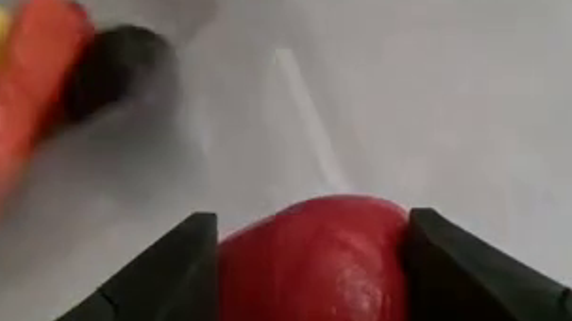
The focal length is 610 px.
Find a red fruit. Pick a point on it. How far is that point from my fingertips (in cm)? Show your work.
Where the fingertips would meet: pixel (309, 242), depth: about 10.9 cm
Red fruit: pixel (314, 320), depth: about 8.7 cm
Ahead = object depth - fingertip depth = 8.7 - 10.9 = -2.2 cm
Right of the fingertips: about -0.1 cm
Down from the fingertips: about 0.7 cm
Straight-line distance = sqrt(ahead^2 + right^2 + down^2) = sqrt((-2.2)^2 + (-0.1)^2 + 0.7^2) = 2.3 cm
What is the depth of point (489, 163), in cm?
32.9
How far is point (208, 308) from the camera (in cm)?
9.3
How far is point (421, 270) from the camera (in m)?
0.09
